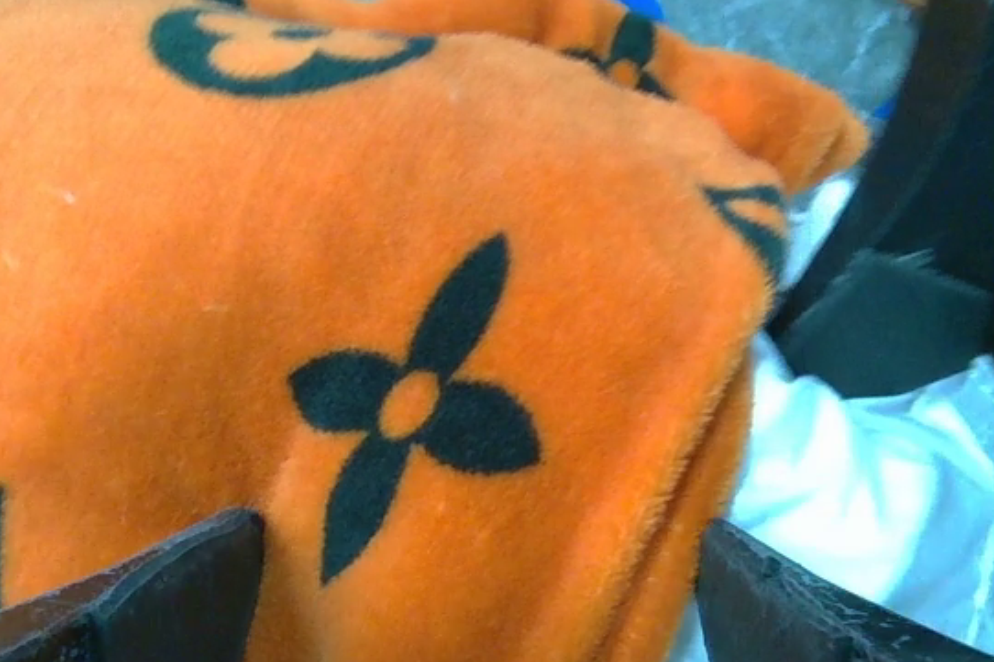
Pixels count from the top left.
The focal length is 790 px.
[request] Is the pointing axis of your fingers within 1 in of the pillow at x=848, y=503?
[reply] No
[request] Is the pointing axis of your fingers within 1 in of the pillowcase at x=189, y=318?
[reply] No
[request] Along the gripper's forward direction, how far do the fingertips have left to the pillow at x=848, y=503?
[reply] 0.4 in
